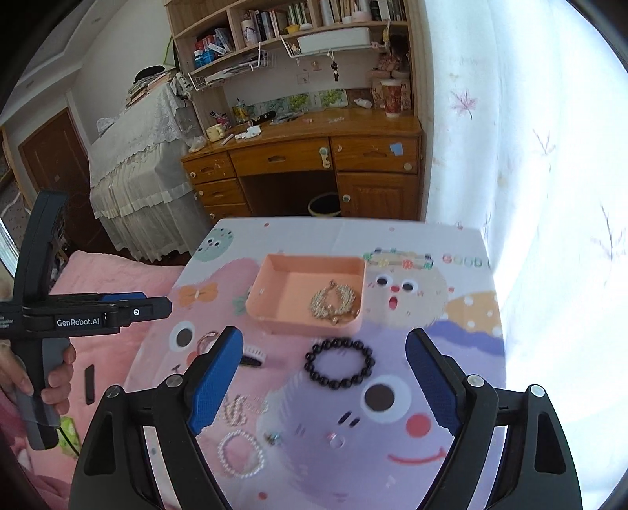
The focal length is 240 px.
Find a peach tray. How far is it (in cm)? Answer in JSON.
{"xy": [286, 284], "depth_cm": 43.4}
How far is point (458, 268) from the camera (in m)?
0.392
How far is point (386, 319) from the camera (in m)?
0.356
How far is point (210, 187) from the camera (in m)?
1.164
